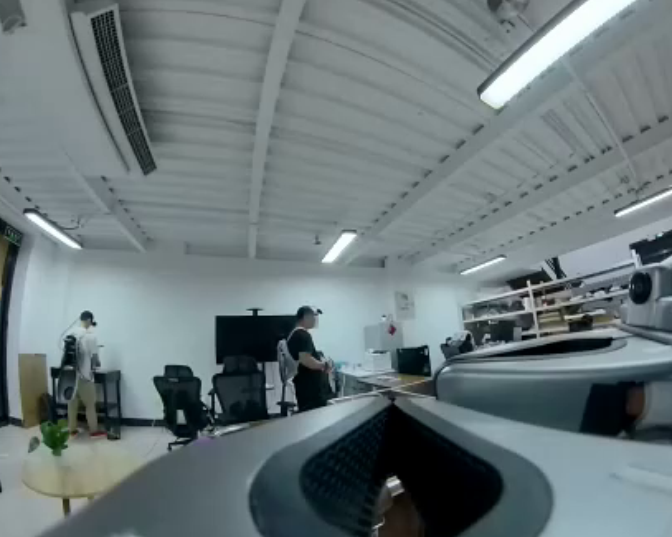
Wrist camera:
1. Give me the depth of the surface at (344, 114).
The depth is 200.9 centimetres.
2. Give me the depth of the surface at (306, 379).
The depth is 252.6 centimetres.
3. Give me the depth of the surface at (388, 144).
The depth is 231.2 centimetres.
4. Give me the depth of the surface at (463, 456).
The depth is 6.3 centimetres.
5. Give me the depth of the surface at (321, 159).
The depth is 249.0 centimetres.
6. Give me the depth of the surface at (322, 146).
The depth is 233.1 centimetres.
